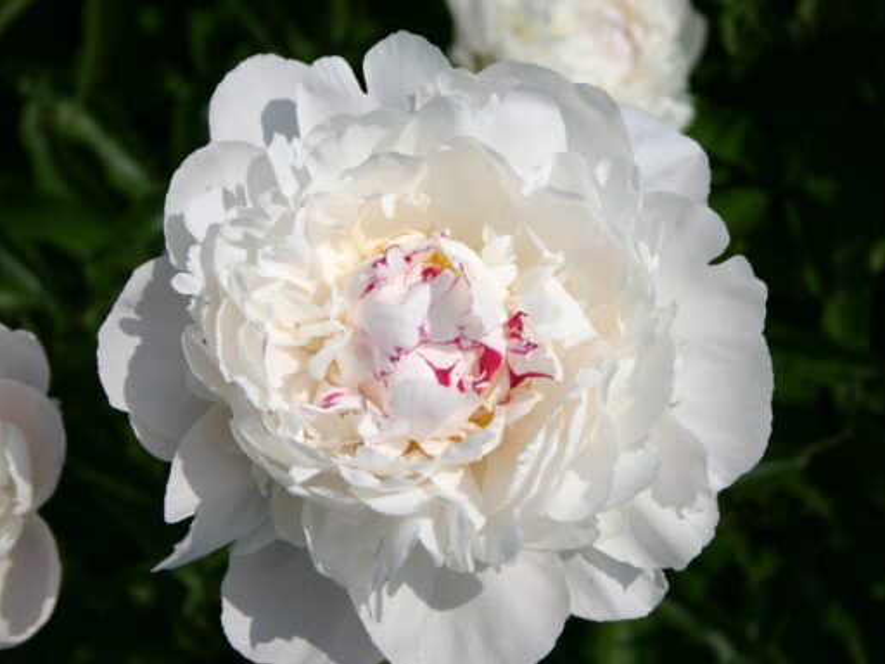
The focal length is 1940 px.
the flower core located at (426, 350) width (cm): 5
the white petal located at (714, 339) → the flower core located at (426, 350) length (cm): 7
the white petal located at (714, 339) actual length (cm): 6
